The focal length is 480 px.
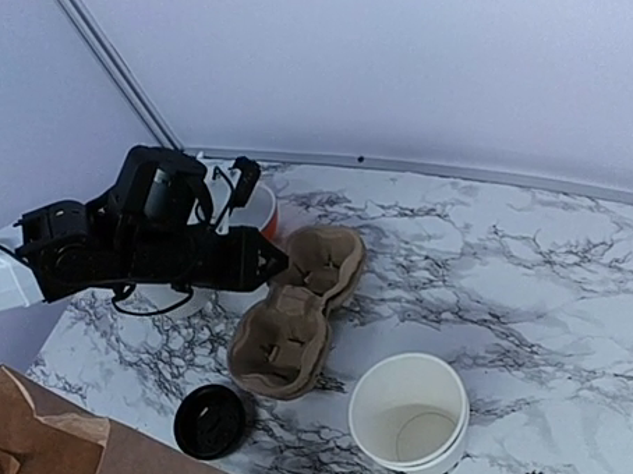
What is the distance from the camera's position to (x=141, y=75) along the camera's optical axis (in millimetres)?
844

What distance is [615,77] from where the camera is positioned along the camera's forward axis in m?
0.43

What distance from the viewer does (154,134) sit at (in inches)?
37.50

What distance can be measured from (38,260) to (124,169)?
10.7cm

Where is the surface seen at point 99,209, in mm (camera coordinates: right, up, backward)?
(-195, 27, -404)

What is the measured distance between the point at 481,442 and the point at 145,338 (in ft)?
1.55

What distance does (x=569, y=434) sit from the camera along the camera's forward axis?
1.233 ft

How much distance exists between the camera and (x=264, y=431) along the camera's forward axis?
0.49 metres

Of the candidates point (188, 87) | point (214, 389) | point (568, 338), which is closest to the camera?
point (568, 338)

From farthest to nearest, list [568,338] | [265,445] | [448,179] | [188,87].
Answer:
1. [188,87]
2. [448,179]
3. [265,445]
4. [568,338]

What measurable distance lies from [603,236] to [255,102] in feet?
1.82

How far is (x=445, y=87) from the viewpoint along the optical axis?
1.864 ft

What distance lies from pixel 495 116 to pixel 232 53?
1.304 feet

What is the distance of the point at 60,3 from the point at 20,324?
582mm

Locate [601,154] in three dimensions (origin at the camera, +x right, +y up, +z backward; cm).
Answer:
(35.1, 10.8, -51.9)

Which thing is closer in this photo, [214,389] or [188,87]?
[214,389]

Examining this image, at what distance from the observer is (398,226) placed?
2.007ft

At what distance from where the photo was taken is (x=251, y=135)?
84.2cm

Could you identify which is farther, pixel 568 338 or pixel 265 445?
pixel 265 445

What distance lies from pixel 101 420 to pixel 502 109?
54.2 centimetres

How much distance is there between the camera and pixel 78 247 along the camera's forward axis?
0.36 m

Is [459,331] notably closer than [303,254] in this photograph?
Yes

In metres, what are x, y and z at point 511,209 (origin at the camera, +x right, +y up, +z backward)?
(0.240, 0.036, -0.564)
